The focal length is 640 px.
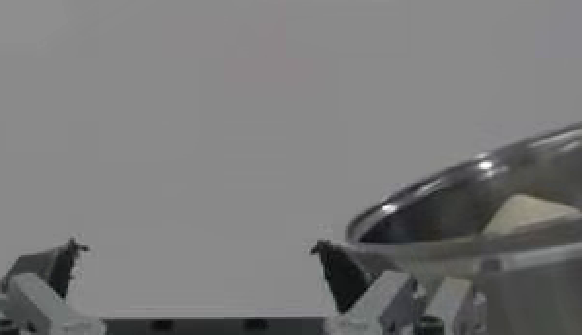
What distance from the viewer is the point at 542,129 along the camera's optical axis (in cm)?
57.1

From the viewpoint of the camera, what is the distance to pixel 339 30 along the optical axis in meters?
0.54

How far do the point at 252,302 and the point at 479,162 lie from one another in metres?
0.21

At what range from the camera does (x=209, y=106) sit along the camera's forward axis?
0.54 meters

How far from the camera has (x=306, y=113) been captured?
0.55 metres

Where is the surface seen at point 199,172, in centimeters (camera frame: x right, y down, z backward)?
(-7.9, 0.4, -54.4)

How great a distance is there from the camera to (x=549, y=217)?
461 millimetres

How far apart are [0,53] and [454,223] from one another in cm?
38.5

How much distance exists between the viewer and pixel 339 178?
55.8cm

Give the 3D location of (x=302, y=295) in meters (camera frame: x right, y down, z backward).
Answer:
(0.007, 0.107, -0.567)

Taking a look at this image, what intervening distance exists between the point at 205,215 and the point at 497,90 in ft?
0.86

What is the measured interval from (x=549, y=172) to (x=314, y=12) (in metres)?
0.21

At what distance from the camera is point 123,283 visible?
547 millimetres

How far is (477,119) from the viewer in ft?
1.85

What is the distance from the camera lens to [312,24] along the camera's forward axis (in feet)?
1.77

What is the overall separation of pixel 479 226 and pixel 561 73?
0.521ft

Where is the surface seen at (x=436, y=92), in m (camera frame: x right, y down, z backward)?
(0.117, -0.063, -0.557)

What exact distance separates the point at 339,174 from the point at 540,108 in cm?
17.0
